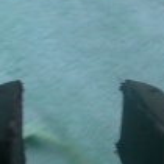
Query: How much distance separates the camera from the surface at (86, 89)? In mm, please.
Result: 163
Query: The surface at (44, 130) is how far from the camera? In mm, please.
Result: 152
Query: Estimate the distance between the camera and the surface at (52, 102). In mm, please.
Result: 159
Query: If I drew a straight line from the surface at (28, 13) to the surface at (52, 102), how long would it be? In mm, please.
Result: 53
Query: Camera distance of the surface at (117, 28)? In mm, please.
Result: 180
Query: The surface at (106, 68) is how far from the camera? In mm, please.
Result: 169
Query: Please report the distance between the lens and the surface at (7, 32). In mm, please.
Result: 174
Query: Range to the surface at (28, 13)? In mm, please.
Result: 181
